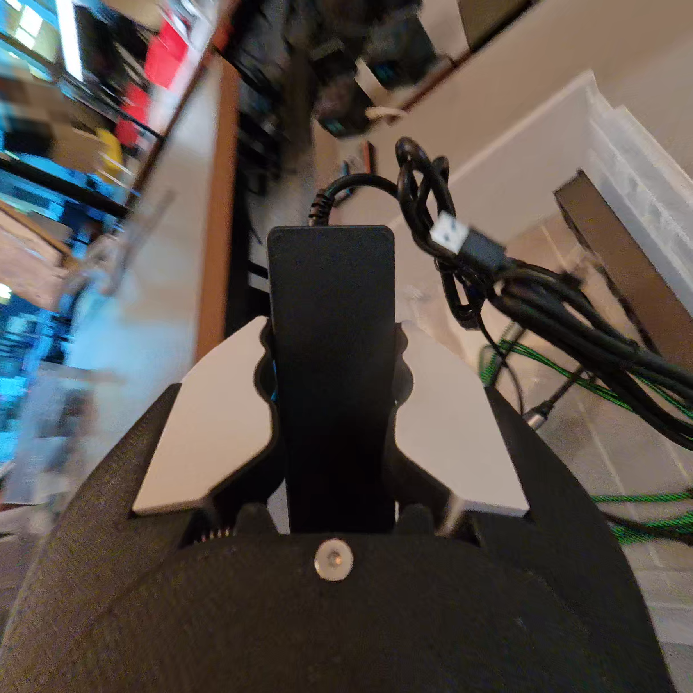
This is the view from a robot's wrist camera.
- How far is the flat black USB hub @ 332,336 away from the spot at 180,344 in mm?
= 322
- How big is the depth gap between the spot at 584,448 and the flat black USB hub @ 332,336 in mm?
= 122
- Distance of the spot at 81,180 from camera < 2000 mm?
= no
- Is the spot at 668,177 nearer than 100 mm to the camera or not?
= no
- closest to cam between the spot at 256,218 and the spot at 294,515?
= spot at 294,515
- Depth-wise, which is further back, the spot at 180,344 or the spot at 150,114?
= spot at 150,114
